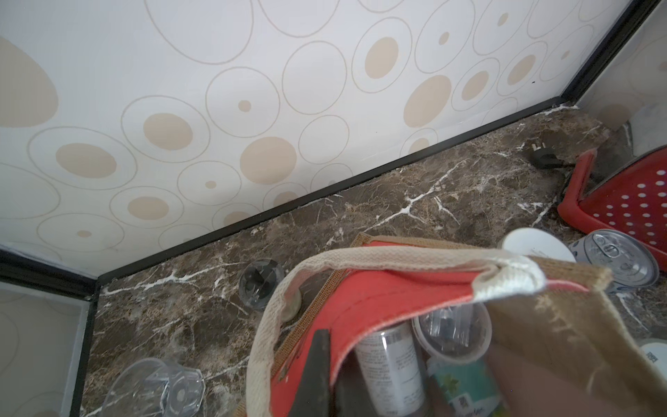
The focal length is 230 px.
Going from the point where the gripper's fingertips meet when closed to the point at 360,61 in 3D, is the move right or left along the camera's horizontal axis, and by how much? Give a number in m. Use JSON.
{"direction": "right", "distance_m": 0.046}

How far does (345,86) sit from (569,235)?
45.4 centimetres

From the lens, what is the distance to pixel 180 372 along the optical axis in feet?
1.010

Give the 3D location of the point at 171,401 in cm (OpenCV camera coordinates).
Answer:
(-22.7, 25.7, 33.0)

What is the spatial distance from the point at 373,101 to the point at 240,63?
229 millimetres

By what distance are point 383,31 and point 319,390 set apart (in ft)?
1.327

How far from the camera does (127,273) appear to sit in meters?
0.479

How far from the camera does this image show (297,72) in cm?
33.8

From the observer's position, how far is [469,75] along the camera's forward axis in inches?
18.04

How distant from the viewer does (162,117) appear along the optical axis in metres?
0.316

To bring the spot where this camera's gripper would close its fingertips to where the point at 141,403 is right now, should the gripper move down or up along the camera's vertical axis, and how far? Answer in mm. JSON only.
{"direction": "down", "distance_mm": 194}

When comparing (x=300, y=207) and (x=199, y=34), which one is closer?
(x=199, y=34)

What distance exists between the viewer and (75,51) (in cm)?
23.8

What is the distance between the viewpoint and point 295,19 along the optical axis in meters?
0.289

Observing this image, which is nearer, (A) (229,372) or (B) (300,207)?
(A) (229,372)

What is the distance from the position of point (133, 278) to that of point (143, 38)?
402 millimetres

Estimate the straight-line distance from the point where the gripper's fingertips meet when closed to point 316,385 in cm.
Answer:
3.1

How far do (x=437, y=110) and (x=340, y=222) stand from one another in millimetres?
306

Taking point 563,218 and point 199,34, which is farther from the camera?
point 563,218

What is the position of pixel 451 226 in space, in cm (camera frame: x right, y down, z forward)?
(22.5, 3.1, 43.7)

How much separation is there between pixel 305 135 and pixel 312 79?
0.094 meters

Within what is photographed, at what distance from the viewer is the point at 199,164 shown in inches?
15.26

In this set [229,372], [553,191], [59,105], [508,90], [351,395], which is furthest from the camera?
[508,90]

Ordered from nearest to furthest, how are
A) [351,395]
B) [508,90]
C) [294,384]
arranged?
[351,395] < [294,384] < [508,90]

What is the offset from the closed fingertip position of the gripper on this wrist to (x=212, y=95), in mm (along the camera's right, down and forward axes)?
(-161, -195, 223)

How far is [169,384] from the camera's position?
321 mm

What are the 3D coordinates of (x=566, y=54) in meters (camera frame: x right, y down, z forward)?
(0.512, -0.314, 0.507)
